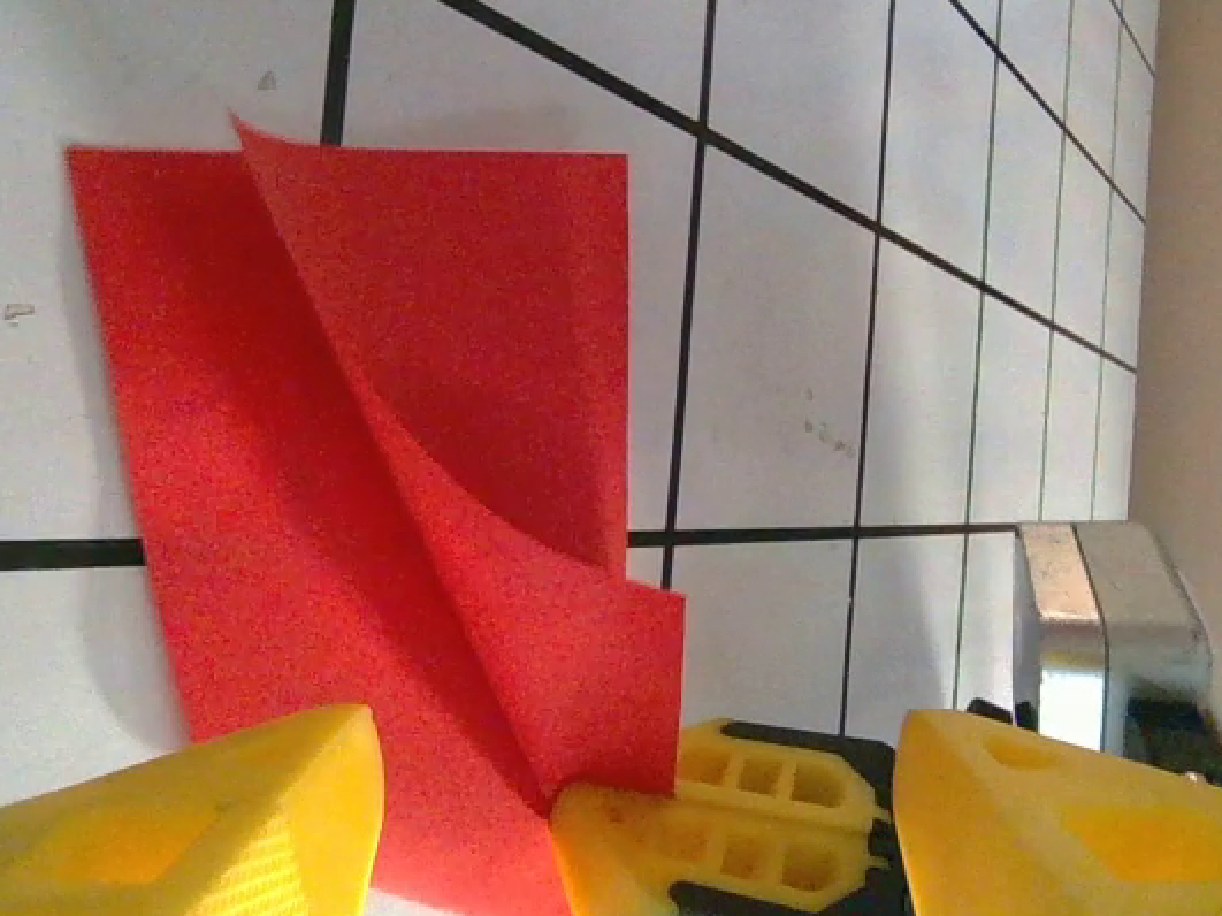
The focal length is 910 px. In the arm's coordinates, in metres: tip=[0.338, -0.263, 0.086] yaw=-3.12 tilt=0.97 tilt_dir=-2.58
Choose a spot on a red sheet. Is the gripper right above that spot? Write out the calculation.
Red sheet: at (367, 344)
Going straight down, the gripper lands at: (253, 631)
Offset right in the image ≈ 0.019 m
Offset up in the image ≈ 0.046 m
Image right, in the arm's axes = (cos(yaw), sin(yaw)) = (cos(-3.12), sin(-3.12)) = (-1.000, -0.022)
Image up, in the arm's axes = (-sin(yaw), cos(yaw)) = (0.022, -1.000)
Move = offset right × image right + offset up × image up = 0.019 × (-1.000, -0.022) + 0.046 × (0.022, -1.000) = (-0.018, -0.046) m
Target = tip + move = (0.338, -0.263) + (-0.018, -0.046) = (0.320, -0.309) m
Distance to move = √((-0.018)² + (-0.046)²) = 0.049 m
Lined up (within 0.02 m)? 0.049 ≥ 0.02, so no
